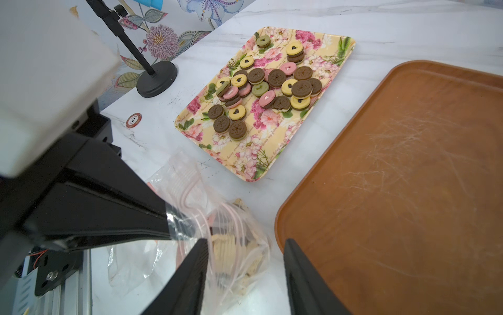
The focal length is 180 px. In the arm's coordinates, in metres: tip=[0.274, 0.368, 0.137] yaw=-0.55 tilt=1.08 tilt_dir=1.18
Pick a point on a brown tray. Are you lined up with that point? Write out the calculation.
Brown tray: pixel (408, 190)
Where the gripper would land if lowered vertically: (277, 265)
Error right in the picture ≈ 0.144 m
Error up in the picture ≈ 0.061 m
Picture right, in the arm's axes = (cos(yaw), sin(yaw)) = (cos(-0.55), sin(-0.55)) = (0.853, -0.523)
Picture up, in the arm's axes = (-sin(yaw), cos(yaw)) = (0.523, 0.853)
Move = error right × picture right + error up × picture up = 0.144 × (0.853, -0.523) + 0.061 × (0.523, 0.853) = (0.155, -0.023) m
Target = tip + move = (0.274, 0.368) + (0.155, -0.023) = (0.429, 0.345) m
Distance to move = √(0.155² + (-0.023)²) = 0.157 m
Lined up (within 0.02 m)? 0.157 ≥ 0.02, so no
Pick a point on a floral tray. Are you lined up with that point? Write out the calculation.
Floral tray: pixel (272, 152)
Where the gripper would land if lowered vertically: (277, 265)
Error right in the picture ≈ 0.005 m, ignoring height (the point only appears left of the landing spot because of the viewpoint)
Error up in the picture ≈ 0.131 m
Picture right, in the arm's axes = (cos(yaw), sin(yaw)) = (cos(-0.55), sin(-0.55)) = (0.853, -0.523)
Picture up, in the arm's axes = (-sin(yaw), cos(yaw)) = (0.523, 0.853)
Move = error right × picture right + error up × picture up = 0.005 × (0.853, -0.523) + 0.131 × (0.523, 0.853) = (0.073, 0.109) m
Target = tip + move = (0.274, 0.368) + (0.073, 0.109) = (0.347, 0.477) m
Distance to move = √(0.073² + 0.109²) = 0.131 m
Lined up (within 0.02 m)? 0.131 ≥ 0.02, so no
